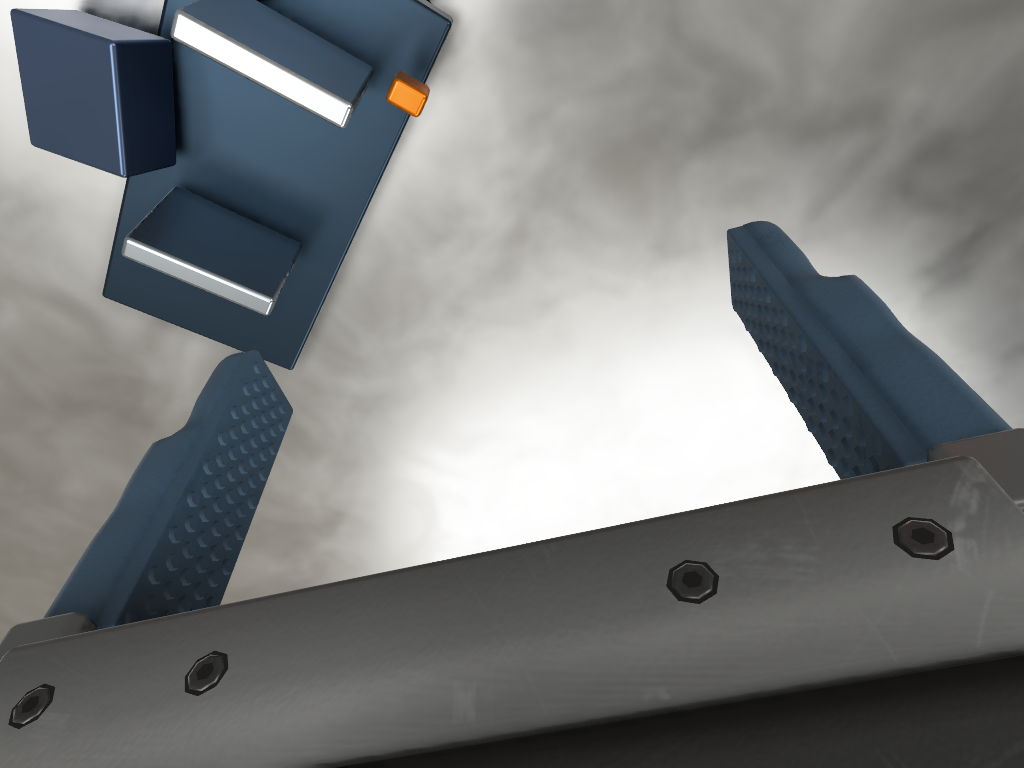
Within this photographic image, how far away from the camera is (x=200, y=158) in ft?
0.94

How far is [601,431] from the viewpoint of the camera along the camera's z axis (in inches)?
16.25

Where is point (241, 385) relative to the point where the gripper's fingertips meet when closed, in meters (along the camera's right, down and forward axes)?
(-0.055, 0.014, -0.010)

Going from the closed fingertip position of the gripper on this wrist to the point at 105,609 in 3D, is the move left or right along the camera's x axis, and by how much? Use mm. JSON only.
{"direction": "left", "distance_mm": 57}

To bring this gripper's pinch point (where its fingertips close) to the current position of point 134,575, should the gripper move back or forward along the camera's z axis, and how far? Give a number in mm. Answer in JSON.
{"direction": "back", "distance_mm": 52}

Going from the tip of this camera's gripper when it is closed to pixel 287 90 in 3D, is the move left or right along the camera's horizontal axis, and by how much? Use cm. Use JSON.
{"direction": "left", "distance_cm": 7.2}

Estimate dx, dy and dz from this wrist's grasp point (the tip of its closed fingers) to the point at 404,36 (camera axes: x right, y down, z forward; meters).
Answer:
(-0.038, -0.125, 0.104)

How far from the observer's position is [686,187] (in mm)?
312

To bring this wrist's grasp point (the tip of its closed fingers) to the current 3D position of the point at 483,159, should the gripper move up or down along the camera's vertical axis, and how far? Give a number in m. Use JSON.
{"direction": "up", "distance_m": 0.091}

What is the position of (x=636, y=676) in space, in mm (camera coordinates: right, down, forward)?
(11, 25, 55)

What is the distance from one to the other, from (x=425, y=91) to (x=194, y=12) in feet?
0.26

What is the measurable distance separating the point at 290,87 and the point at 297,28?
0.05 metres

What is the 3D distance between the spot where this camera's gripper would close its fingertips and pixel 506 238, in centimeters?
18.3

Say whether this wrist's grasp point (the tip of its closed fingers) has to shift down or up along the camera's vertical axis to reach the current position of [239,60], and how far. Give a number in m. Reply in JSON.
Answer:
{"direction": "up", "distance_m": 0.093}

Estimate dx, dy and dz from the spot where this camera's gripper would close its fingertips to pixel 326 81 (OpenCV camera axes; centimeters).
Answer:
(-6.0, -9.2, 7.3)

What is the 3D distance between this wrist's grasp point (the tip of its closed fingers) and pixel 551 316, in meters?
0.21

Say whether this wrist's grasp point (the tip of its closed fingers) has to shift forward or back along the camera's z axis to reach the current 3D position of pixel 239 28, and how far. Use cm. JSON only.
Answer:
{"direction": "forward", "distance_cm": 6.6}

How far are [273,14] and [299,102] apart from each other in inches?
2.07

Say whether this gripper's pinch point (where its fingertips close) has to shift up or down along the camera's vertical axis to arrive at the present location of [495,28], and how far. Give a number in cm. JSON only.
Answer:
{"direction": "up", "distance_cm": 13.3}

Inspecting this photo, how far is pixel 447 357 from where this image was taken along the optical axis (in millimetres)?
374
